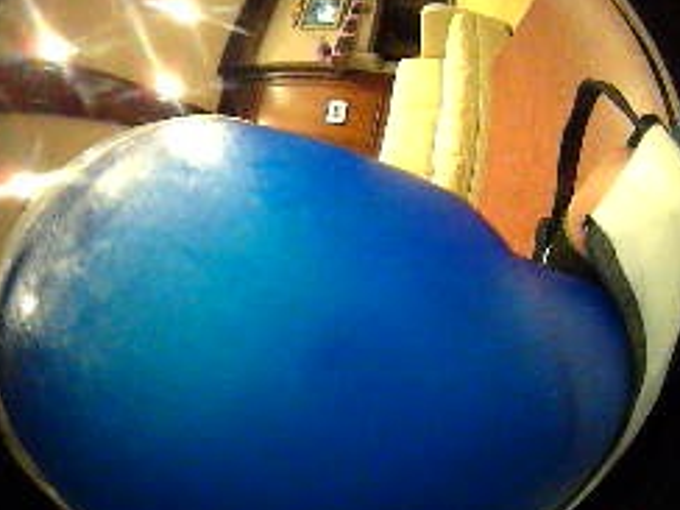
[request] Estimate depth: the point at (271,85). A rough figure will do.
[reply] roughly 107 inches
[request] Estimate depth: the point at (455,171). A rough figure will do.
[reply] roughly 34 inches
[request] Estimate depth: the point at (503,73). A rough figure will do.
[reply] roughly 15 inches
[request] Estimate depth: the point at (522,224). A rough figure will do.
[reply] roughly 13 inches
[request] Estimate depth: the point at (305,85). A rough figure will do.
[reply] roughly 103 inches
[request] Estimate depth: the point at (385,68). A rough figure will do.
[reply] roughly 89 inches
